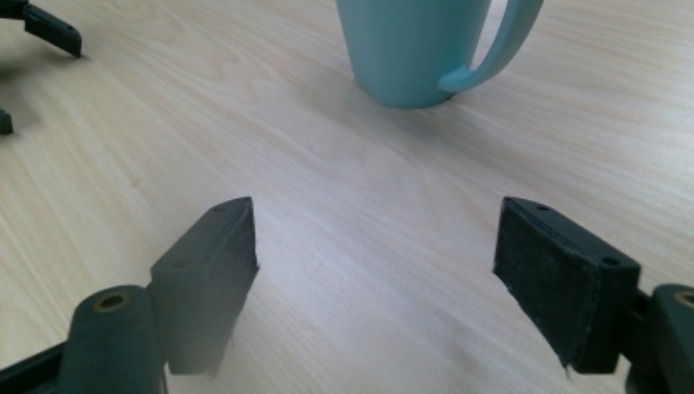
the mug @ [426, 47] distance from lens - 179mm
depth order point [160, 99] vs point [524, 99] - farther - Point [160, 99]
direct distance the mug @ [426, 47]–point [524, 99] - 74mm
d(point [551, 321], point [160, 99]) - 265mm
